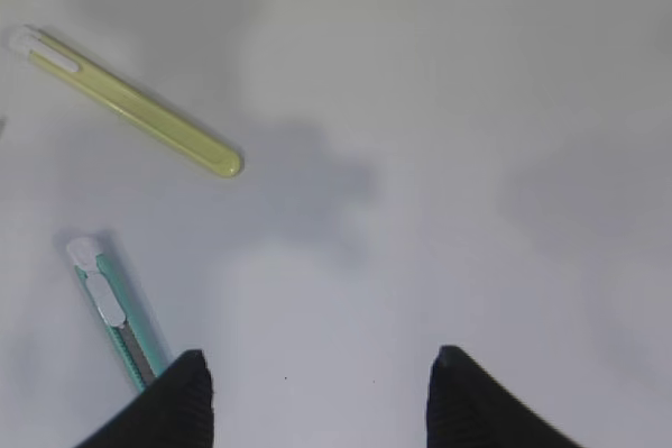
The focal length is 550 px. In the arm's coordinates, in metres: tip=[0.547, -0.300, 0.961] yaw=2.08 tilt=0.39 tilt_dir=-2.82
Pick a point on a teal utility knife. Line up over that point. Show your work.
Teal utility knife: at (102, 283)
Spot straight below the gripper: (286, 281)
Error right in the picture ≈ -0.091 m
Error up in the picture ≈ 0.001 m
Picture right, in the arm's axes = (cos(yaw), sin(yaw)) = (cos(2.08), sin(2.08)) = (-0.487, 0.873)
Picture up, in the arm's axes = (-sin(yaw), cos(yaw)) = (-0.873, -0.487)
Move = error right × picture right + error up × picture up = -0.091 × (-0.487, 0.873) + 0.001 × (-0.873, -0.487) = (0.043, -0.080) m
Goal = tip + move = (0.547, -0.300) + (0.043, -0.080) = (0.590, -0.380) m
Length of the move = √(0.043² + (-0.080)²) = 0.091 m
Lined up before moving (within 0.02 m)? 0.091 ≥ 0.02, so no
